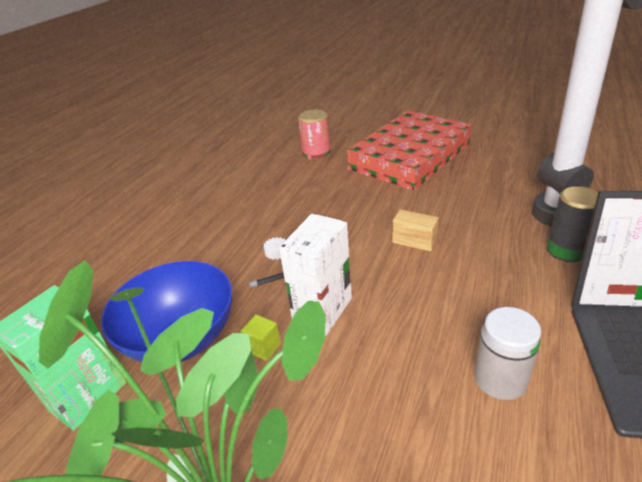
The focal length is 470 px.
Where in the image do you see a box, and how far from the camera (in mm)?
(409,149), 1120 mm

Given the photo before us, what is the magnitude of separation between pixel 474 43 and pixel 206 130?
1166 millimetres

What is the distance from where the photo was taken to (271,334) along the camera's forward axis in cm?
71.6

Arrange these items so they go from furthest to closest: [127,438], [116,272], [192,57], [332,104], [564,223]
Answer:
[192,57], [332,104], [116,272], [564,223], [127,438]

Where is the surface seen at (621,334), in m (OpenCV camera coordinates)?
(0.439, 0.137, 0.693)

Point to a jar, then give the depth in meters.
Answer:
(507, 352), 0.584 meters

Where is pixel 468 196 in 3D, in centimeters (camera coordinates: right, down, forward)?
(32.4, -9.8, 103.8)

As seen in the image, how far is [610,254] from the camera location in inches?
27.17

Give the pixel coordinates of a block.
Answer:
(262, 336)

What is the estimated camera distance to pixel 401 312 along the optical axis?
782 millimetres

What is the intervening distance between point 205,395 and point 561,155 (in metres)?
0.787

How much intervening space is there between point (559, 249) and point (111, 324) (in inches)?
29.84

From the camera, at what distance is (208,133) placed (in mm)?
1428

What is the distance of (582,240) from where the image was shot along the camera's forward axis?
0.808 meters

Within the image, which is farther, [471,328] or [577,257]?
[577,257]

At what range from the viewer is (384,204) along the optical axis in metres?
1.041

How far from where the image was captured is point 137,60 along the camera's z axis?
2.129 metres

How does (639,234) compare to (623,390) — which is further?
(639,234)

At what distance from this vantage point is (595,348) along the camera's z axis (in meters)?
0.679

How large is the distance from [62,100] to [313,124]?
1.153 metres
